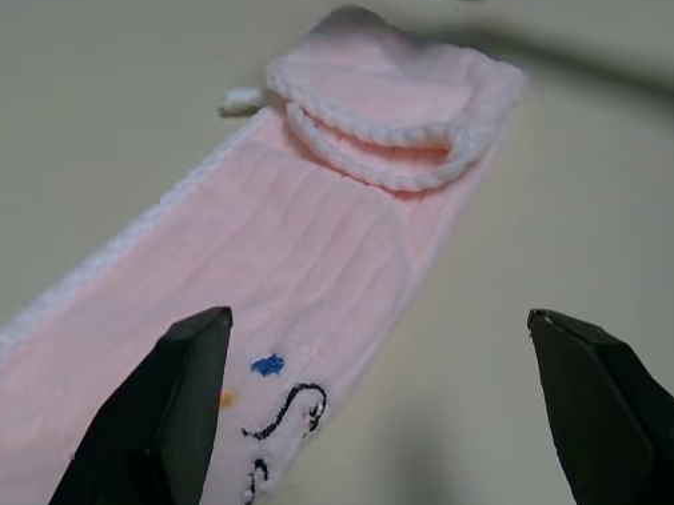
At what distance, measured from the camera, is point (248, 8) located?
1.283 ft

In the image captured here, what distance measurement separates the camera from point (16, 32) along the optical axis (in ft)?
1.111

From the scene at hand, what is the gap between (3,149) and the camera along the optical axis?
0.260 m

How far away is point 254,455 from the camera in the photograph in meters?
0.158

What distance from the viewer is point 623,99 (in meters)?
0.350

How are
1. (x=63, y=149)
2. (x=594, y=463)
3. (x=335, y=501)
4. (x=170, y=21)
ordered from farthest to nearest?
(x=170, y=21), (x=63, y=149), (x=335, y=501), (x=594, y=463)

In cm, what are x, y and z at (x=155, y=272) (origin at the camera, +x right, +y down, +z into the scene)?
(-7.3, 0.8, 21.0)

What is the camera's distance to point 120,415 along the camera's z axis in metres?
0.078

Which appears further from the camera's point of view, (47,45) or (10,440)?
(47,45)

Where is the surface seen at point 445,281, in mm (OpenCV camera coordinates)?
(46, 13, 227)

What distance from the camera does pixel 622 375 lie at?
3.40 inches

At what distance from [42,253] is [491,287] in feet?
0.624

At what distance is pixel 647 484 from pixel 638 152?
286mm

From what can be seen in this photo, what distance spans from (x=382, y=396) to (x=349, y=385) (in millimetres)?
13

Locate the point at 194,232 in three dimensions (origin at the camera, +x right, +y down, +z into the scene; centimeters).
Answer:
(-6.2, -0.8, 22.7)

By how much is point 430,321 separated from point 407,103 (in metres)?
0.129

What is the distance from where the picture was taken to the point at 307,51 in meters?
0.314

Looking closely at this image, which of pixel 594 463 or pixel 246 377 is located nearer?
pixel 594 463

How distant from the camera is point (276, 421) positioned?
164 mm

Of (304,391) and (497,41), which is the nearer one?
(304,391)

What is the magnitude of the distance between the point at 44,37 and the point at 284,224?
23.2 cm

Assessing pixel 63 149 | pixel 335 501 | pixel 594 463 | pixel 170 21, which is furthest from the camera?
pixel 170 21

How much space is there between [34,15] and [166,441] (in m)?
0.383
